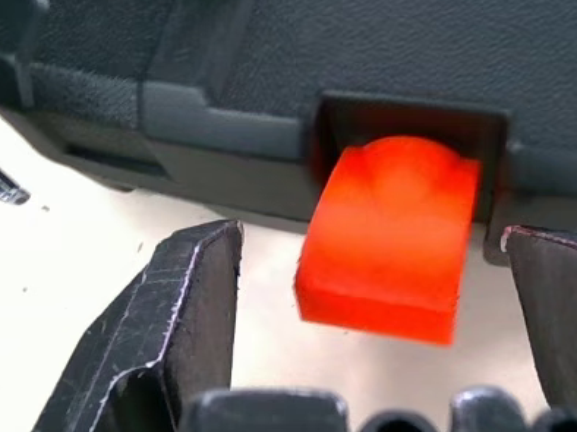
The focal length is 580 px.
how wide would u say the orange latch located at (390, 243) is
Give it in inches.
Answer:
Approximately 1 in
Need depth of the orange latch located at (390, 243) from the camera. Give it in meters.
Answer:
Approximately 0.10 m
